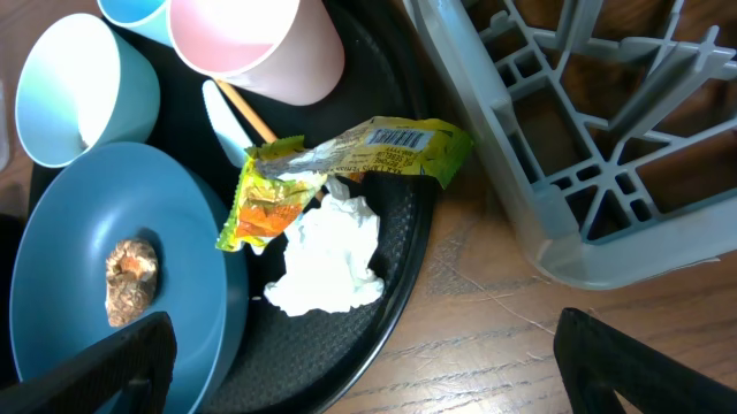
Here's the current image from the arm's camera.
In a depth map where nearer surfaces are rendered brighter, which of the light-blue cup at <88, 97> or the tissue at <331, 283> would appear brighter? The tissue
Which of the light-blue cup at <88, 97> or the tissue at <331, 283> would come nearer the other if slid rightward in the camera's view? The light-blue cup
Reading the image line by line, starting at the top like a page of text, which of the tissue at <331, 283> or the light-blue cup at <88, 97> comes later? The tissue
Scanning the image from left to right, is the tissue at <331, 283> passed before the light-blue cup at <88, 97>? No
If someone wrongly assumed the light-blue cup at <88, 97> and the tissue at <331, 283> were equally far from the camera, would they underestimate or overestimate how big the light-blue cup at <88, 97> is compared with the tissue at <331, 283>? Underestimate
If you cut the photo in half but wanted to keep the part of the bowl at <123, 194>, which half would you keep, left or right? Left
